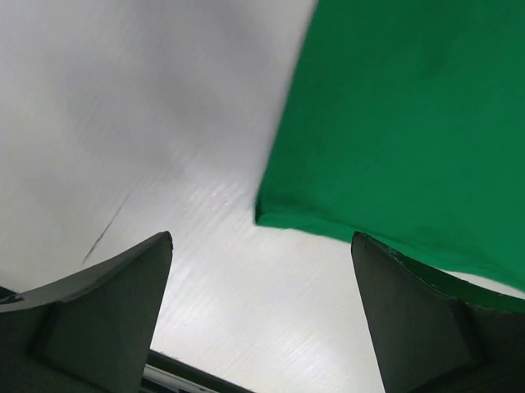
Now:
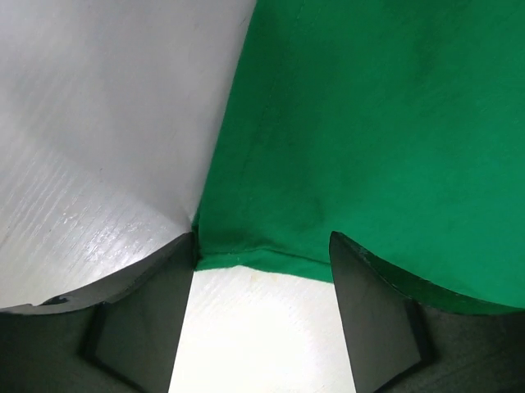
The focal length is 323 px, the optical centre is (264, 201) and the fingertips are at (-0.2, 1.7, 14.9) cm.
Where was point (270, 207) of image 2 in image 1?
[319, 178]
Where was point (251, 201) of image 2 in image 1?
[304, 171]
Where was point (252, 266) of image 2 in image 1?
[302, 229]
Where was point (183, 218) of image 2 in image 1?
[252, 185]
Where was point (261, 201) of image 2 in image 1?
[312, 172]
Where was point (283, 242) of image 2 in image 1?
[329, 210]
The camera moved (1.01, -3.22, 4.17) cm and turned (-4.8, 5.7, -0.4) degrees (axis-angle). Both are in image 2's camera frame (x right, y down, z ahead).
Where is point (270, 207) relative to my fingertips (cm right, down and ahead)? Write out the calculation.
Match in image 1: (319, 178)
Lens distortion: small
With the camera's turn undone = (319, 178) rotated by (4.8, -5.7, 0.4) degrees = (287, 151)
Disparity in y = 151 - 207 = -56 px
Pixels from centre = 151 - 201 = -50 px
Depth = (focal length · move down - pixels from centre · move ahead) / disparity = (323 · (-3.22) - (-50) · 4.17) / (-56) = (-1040.06 - (-208.5)) / (-56) = -831.56 / (-56) = 14.8 cm
Right of the camera = (x - centre x) · depth / focal length = (270 - 264) · 14.8 / 323 = 0.3 cm
Down from the camera = (y - centre y) · depth / focal length = (207 - 201) · 14.8 / 323 = 0.3 cm
Offset = (right, down, depth) - fingertips = (0.3, 0.3, 14.8) - (-0.2, 1.7, 14.9) = (0.5, -1.4, -0.1) cm
Between the fingers? maybe
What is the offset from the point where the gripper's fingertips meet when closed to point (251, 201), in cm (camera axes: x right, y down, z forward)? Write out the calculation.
Match in image 1: (304, 171)
Lens distortion: small
With the camera's turn undone = (304, 171) rotated by (4.8, -5.7, 0.4) degrees = (272, 144)
Disparity in y = 144 - 201 = -57 px
Pixels from centre = 144 - 201 = -57 px
Depth = (focal length · move down - pixels from centre · move ahead) / disparity = (323 · (-3.22) - (-57) · 4.17) / (-57) = (-1040.06 - (-237.69)) / (-57) = -802.37 / (-57) = 14.1 cm
Right of the camera = (x - centre x) · depth / focal length = (251 - 264) · 14.1 / 323 = -0.6 cm
Down from the camera = (y - centre y) · depth / focal length = (201 - 201) · 14.1 / 323 = 0.0 cm
Offset = (right, down, depth) - fingertips = (-0.6, 0.0, 14.1) - (-0.2, 1.7, 14.9) = (-0.4, -1.7, -0.8) cm
Between the fingers? maybe
